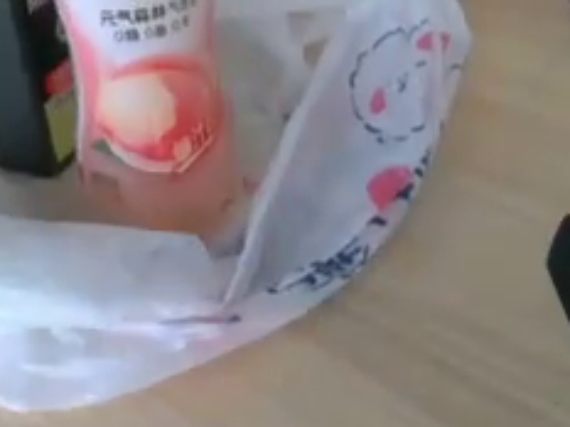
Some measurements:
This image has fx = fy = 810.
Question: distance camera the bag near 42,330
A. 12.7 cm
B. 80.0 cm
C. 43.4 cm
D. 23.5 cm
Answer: D

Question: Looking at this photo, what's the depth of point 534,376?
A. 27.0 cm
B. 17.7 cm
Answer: A

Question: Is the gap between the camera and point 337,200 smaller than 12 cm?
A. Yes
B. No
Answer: B

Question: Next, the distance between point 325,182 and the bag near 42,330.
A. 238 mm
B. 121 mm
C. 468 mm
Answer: B

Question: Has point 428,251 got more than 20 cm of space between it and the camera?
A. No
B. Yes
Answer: B

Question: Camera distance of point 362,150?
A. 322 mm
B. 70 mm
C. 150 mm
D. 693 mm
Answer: A

